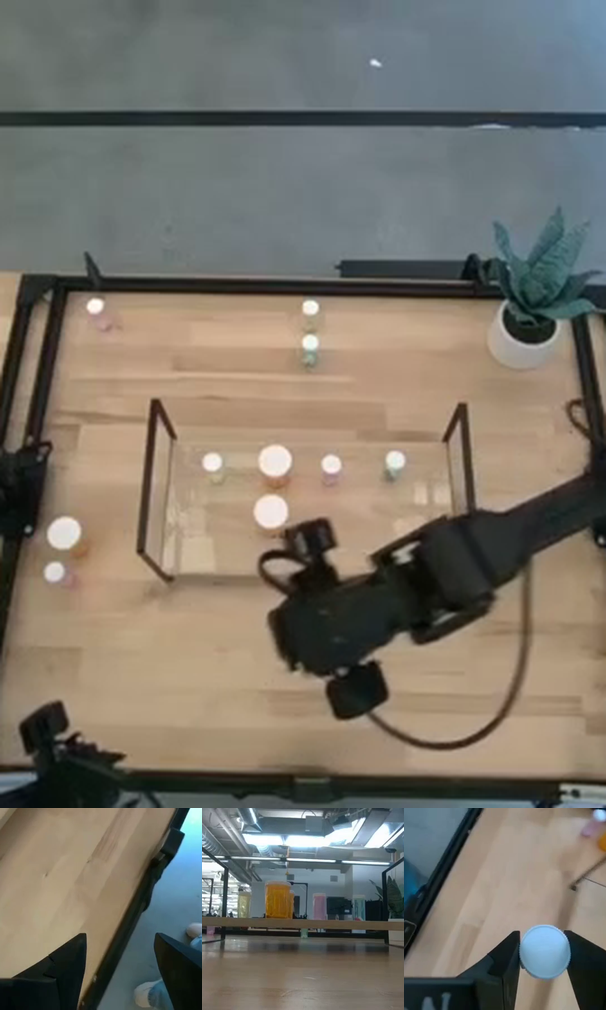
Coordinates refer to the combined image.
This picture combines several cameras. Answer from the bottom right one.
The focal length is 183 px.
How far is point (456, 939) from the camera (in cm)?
32.1
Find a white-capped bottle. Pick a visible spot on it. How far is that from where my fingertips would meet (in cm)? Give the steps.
Where the fingertips would meet: pixel (539, 939), depth: about 10.9 cm
White-capped bottle: pixel (545, 950), depth: about 9.0 cm
Ahead = object depth - fingertip depth = 9.0 - 10.9 = -1.9 cm
Right of the fingertips: about 0.1 cm
Down from the fingertips: about 0.3 cm
Distance = sqrt(ahead^2 + right^2 + down^2) = sqrt((-1.9)^2 + 0.1^2 + 0.3^2) = 1.9 cm
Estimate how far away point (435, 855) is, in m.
1.166
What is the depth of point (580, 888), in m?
0.339
